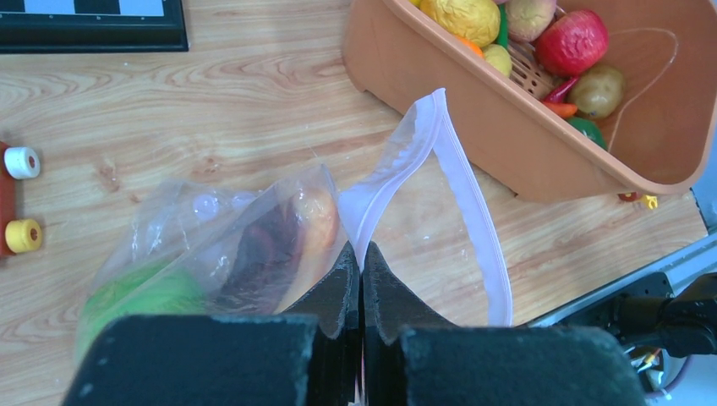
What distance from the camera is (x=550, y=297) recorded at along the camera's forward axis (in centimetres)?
46.5

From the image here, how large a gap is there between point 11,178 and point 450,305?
438mm

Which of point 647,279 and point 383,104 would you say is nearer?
point 383,104

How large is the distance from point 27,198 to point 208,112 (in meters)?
0.174

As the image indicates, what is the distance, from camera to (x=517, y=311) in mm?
447

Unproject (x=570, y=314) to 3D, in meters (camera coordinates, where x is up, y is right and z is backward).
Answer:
(-0.140, 0.267, -0.471)

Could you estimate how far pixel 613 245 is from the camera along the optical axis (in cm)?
51.2

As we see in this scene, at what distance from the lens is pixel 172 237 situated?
0.349 meters

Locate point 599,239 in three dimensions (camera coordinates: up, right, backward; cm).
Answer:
(-4.6, 32.8, -50.7)

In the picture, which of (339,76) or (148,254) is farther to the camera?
(339,76)

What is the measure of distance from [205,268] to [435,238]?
250mm

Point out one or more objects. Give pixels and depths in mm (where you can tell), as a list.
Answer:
- whitish zipper (473, 211)
- green fruit (139, 296): 317 mm
- wheeled block toy (7, 200): 300 mm

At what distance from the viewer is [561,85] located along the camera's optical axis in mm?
475

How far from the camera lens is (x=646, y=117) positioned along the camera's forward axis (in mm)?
438

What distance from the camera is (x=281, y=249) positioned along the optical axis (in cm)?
37.4

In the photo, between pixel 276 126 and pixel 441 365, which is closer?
pixel 441 365

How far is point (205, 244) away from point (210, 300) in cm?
5.5

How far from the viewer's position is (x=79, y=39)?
1.112 ft
